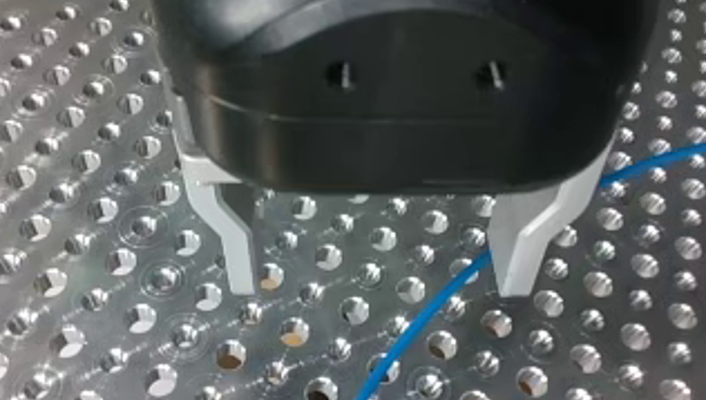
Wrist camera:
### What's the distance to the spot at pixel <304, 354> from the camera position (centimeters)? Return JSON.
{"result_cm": 19}

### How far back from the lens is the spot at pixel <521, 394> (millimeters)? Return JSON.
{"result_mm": 198}

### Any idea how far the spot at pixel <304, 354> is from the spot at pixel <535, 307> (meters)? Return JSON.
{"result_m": 0.08}

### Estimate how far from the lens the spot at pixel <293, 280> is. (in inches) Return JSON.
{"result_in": 8}

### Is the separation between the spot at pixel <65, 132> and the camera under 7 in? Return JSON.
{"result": false}

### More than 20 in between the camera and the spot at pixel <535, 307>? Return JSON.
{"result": false}

